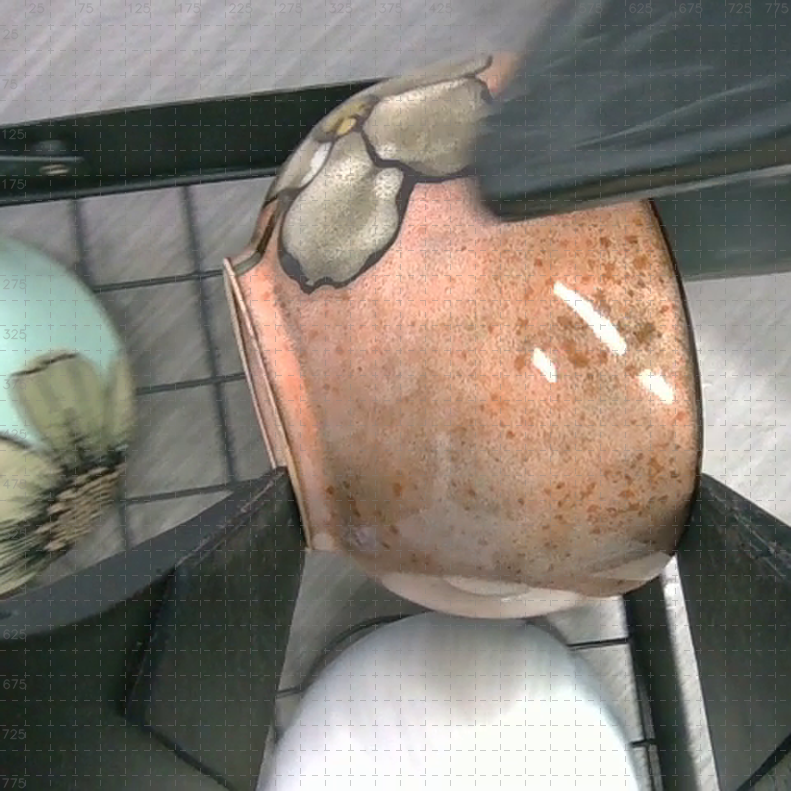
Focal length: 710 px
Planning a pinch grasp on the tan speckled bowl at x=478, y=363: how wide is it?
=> ~2.9 inches
